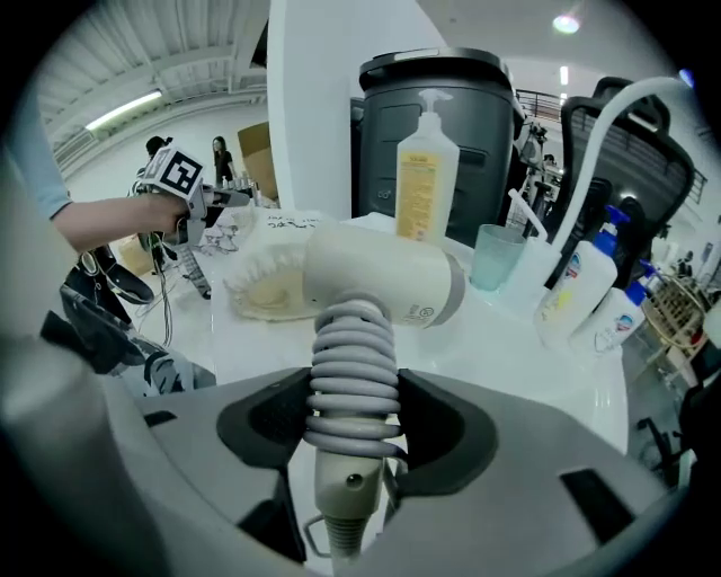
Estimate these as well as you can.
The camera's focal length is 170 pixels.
Can you estimate how far the hair dryer at (389, 281) is from pixel (384, 428)? In centimetres, please.
Measured point to point, pixel (384, 428) and the hair dryer at (389, 281) are 8.7 cm apart.
Of the hair dryer at (389, 281) and pixel (384, 428), which lies nearer to the camera?
For the hair dryer at (389, 281) versus pixel (384, 428), closer to the camera is pixel (384, 428).
So how much further back is pixel (355, 193) than pixel (488, 269), then? In centimetres, please.
The depth of pixel (355, 193) exceeds that of pixel (488, 269) by 45.2 cm.
Tell me which of pixel (274, 382) and pixel (434, 292) sits nearer to the lens.
From the camera's viewpoint, the closer of pixel (274, 382) and pixel (434, 292) is pixel (274, 382).
How far is pixel (335, 426) from me, looking through this camera? In centimetres, please.
The image puts pixel (335, 426) at a depth of 7.3 cm.
Depth estimate for pixel (388, 407), please. In centimetres, please.
Looking through the camera, pixel (388, 407) is about 8.1 cm away.
